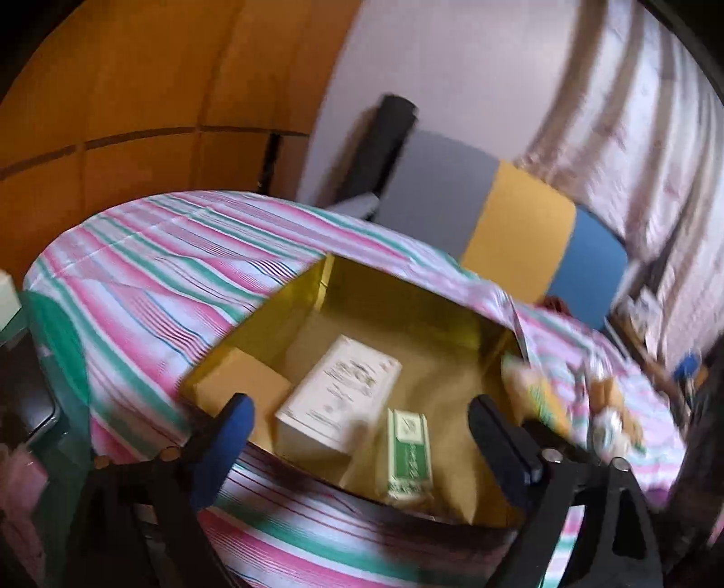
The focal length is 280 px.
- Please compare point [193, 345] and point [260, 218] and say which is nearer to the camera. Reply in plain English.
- point [193, 345]
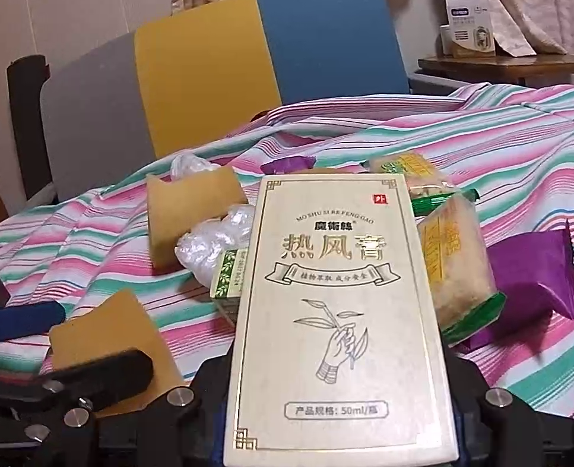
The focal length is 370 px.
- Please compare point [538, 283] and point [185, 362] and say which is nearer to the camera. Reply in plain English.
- point [538, 283]
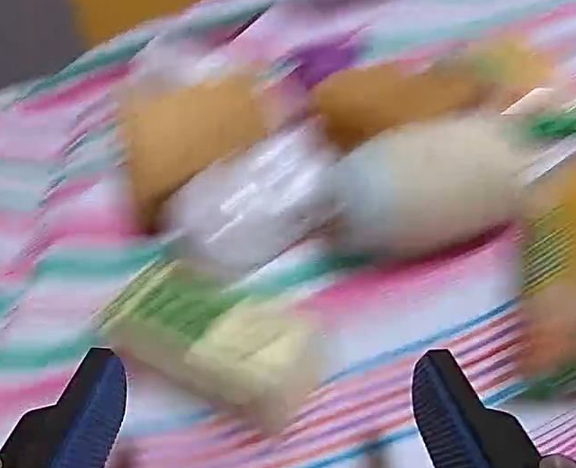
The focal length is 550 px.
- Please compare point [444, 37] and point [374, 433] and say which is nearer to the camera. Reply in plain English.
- point [374, 433]
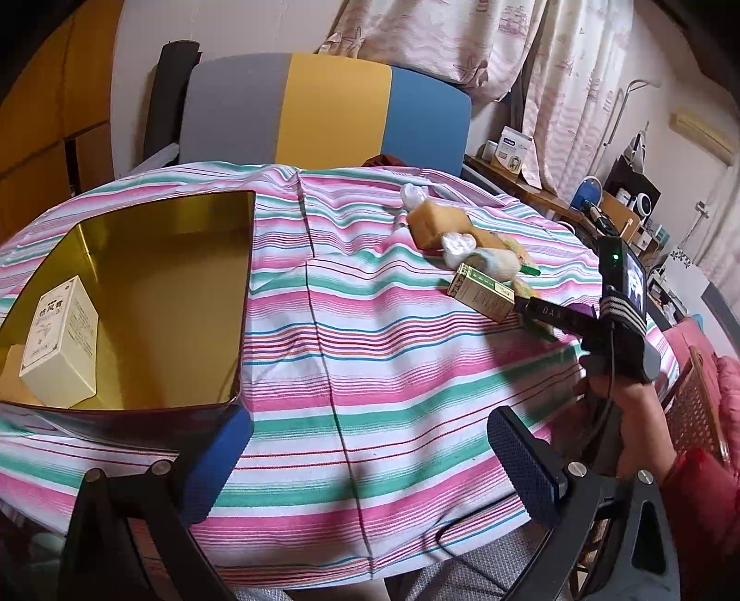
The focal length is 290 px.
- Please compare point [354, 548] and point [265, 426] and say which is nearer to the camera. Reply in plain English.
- point [354, 548]
